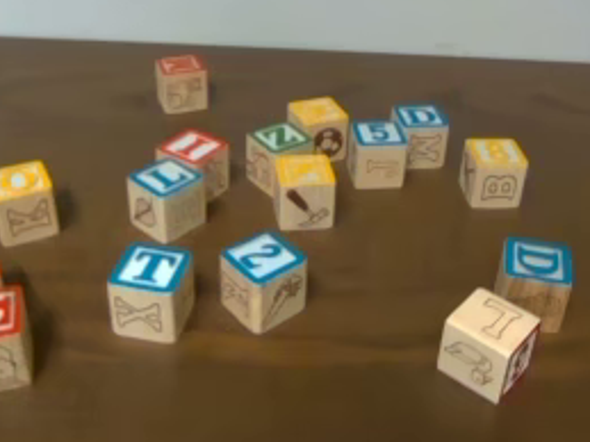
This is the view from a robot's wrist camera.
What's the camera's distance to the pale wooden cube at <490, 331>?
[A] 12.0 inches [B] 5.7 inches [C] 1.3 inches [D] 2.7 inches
A
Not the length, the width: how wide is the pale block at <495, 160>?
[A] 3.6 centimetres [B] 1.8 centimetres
A
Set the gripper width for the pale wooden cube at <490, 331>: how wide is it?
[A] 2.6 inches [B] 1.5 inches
B
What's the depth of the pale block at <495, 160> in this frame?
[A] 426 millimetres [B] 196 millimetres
A
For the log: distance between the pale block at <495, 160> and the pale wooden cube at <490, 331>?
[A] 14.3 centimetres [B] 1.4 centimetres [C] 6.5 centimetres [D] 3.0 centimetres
A
